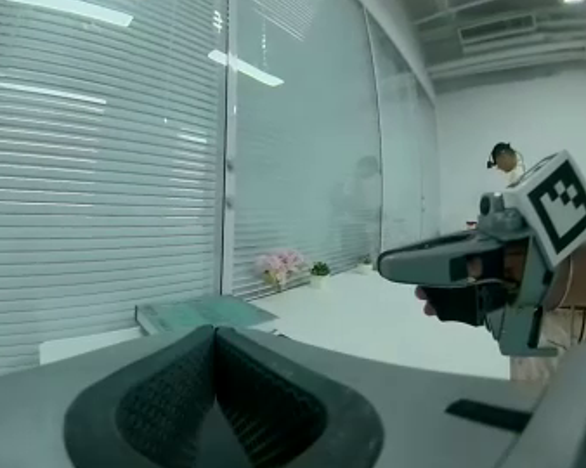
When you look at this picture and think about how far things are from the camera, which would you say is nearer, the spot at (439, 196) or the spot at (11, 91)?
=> spot at (11, 91)
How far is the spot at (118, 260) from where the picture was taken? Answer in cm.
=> 43.3
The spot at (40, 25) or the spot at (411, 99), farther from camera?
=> spot at (411, 99)
